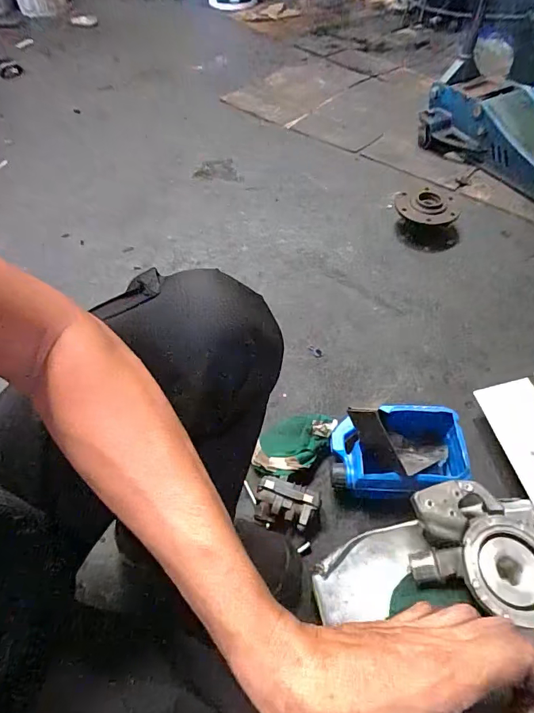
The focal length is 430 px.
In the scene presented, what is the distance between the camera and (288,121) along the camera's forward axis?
1.518 meters

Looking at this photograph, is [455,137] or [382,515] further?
[455,137]

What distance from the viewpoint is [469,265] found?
1.092 m

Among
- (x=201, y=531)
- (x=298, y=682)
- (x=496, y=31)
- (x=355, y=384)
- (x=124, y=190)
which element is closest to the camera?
(x=298, y=682)

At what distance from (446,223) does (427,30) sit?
149.1 cm

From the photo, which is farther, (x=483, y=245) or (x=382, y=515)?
(x=483, y=245)

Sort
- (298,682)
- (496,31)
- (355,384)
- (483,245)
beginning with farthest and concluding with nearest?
(496,31) → (483,245) → (355,384) → (298,682)

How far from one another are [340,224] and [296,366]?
48.3 cm

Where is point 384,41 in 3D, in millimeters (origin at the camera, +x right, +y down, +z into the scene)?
(526, -1418, 1986)

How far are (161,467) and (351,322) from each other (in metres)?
0.780

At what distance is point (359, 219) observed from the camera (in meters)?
1.205

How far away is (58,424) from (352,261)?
0.951 m

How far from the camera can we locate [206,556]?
0.793 ft

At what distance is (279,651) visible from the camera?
0.726 feet

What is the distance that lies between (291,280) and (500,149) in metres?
0.799

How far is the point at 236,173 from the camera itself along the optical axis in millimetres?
1329

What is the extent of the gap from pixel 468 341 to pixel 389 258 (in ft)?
0.995

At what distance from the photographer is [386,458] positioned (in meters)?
0.710

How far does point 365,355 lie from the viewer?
928mm

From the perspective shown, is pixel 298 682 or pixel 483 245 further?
pixel 483 245

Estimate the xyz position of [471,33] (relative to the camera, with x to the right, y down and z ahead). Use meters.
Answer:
(0.861, -1.361, 1.864)

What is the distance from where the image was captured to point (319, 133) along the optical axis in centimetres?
149.4

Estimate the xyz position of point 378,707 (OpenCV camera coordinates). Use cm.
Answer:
(5.2, 16.3, 20.0)
